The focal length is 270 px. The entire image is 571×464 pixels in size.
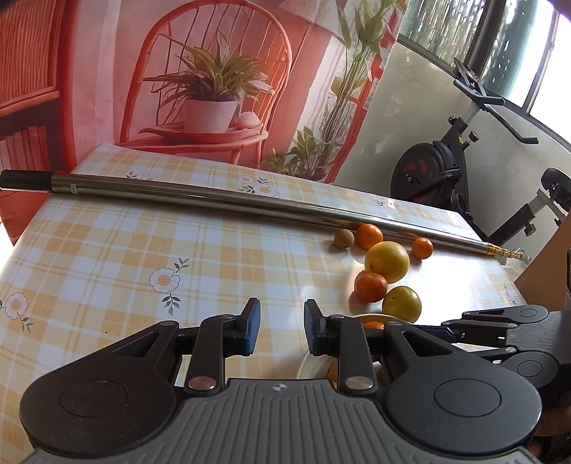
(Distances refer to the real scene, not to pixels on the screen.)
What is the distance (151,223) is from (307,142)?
71.5 cm

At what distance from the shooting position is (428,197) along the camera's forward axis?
1.209m

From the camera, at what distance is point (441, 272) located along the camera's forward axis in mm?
397

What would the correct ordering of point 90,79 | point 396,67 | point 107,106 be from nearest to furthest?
point 90,79
point 107,106
point 396,67

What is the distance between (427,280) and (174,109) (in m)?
0.592

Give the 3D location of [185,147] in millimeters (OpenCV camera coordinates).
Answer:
(-227, -226, 585)

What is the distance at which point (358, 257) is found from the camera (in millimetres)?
361

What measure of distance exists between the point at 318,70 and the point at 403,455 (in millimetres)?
851

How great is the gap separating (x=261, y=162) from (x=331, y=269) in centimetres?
57.6

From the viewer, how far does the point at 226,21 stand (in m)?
0.408

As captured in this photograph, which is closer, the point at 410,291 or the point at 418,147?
the point at 410,291

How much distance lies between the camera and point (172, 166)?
1.338 feet

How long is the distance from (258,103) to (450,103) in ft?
4.527

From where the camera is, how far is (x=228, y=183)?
0.409 meters

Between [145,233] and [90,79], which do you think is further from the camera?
[90,79]

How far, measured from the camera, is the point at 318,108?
80.2 centimetres

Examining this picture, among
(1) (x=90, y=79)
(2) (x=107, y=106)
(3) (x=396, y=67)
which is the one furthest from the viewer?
(3) (x=396, y=67)

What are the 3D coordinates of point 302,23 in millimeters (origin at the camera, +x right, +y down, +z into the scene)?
(57, -559, 510)

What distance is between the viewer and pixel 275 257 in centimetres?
31.5

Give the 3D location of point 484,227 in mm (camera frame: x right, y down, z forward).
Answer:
(1069, -80, 1101)

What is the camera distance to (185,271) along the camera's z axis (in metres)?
0.261

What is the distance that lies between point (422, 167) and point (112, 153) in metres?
1.391
